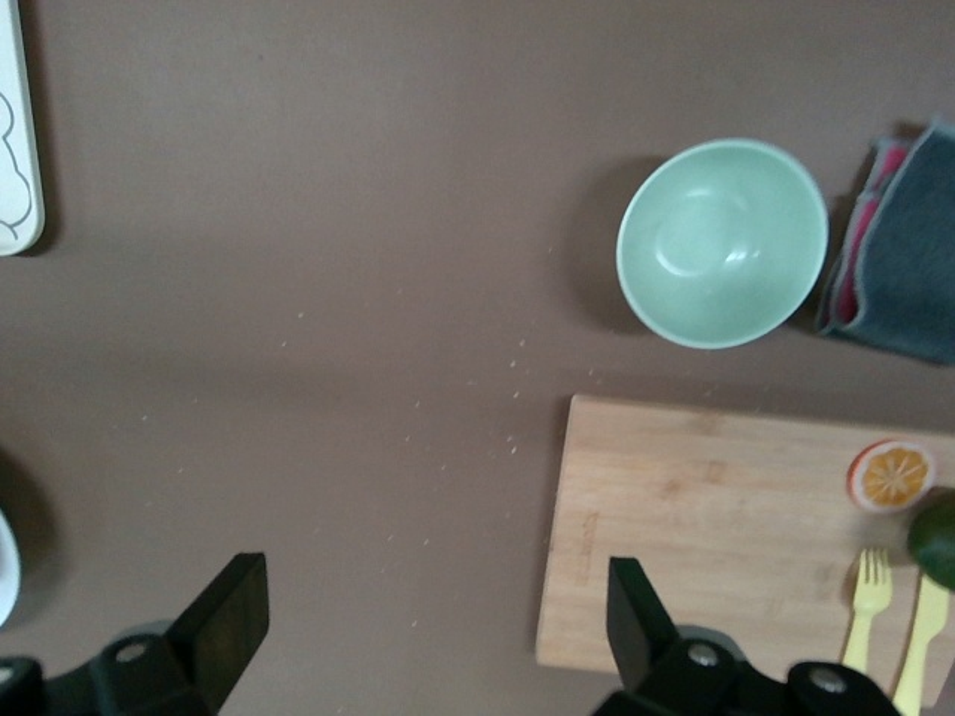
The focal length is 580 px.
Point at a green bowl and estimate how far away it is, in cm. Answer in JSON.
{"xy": [724, 230], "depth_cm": 36.8}
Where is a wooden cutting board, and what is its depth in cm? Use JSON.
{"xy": [743, 528], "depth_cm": 43.2}
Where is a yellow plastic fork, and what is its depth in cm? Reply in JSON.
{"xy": [873, 582], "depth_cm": 42.9}
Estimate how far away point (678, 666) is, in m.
0.102
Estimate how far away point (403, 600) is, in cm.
48.8
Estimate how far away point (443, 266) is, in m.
0.403
